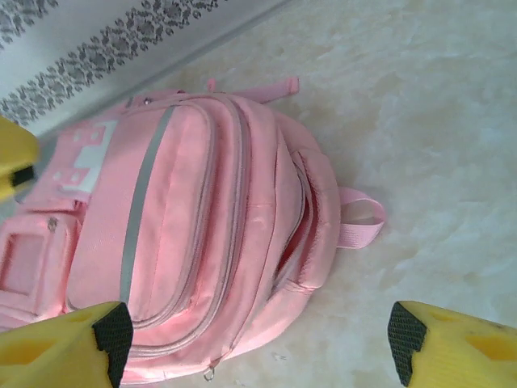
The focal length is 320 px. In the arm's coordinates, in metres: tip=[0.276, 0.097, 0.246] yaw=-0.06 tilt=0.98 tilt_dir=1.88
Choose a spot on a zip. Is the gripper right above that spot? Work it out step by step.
Zip: pixel (139, 351)
Where the gripper would land: (384, 334)
Offset right in the image ≈ -0.191 m
Offset up in the image ≈ -0.013 m
Image right, in the arm's axes = (cos(yaw), sin(yaw)) = (cos(-0.06), sin(-0.06)) = (0.998, -0.060)
Image up, in the arm's axes = (-sin(yaw), cos(yaw)) = (0.060, 0.998)
Move = offset right × image right + offset up × image up = -0.191 × (0.998, -0.060) + (-0.013) × (0.060, 0.998) = (-0.191, -0.002) m
Target = tip + move = (0.276, 0.097) + (-0.191, -0.002) = (0.085, 0.095) m
Distance to move = √((-0.191)² + (-0.002)²) = 0.191 m
Lined up (within 0.02 m)? 0.191 ≥ 0.02, so no
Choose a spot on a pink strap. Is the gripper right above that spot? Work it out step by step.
Pink strap: pixel (356, 236)
Where the gripper would land: (384, 334)
Offset right in the image ≈ -0.012 m
Offset up in the image ≈ 0.091 m
Image right, in the arm's axes = (cos(yaw), sin(yaw)) = (cos(-0.06), sin(-0.06)) = (0.998, -0.060)
Image up, in the arm's axes = (-sin(yaw), cos(yaw)) = (0.060, 0.998)
Move = offset right × image right + offset up × image up = -0.012 × (0.998, -0.060) + 0.091 × (0.060, 0.998) = (-0.007, 0.092) m
Target = tip + move = (0.276, 0.097) + (-0.007, 0.092) = (0.269, 0.189) m
Distance to move = √((-0.007)² + 0.092²) = 0.092 m
Lined up (within 0.02 m)? 0.092 ≥ 0.02, so no
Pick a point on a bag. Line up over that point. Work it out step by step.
Bag: pixel (187, 208)
Where the gripper would land: (384, 334)
Offset right in the image ≈ -0.128 m
Offset up in the image ≈ 0.100 m
Image right, in the arm's axes = (cos(yaw), sin(yaw)) = (cos(-0.06), sin(-0.06)) = (0.998, -0.060)
Image up, in the arm's axes = (-sin(yaw), cos(yaw)) = (0.060, 0.998)
Move = offset right × image right + offset up × image up = -0.128 × (0.998, -0.060) + 0.100 × (0.060, 0.998) = (-0.122, 0.107) m
Target = tip + move = (0.276, 0.097) + (-0.122, 0.107) = (0.154, 0.204) m
Distance to move = √((-0.122)² + 0.107²) = 0.162 m
Lined up to begin with (within 0.02 m)? 0.162 ≥ 0.02, so no
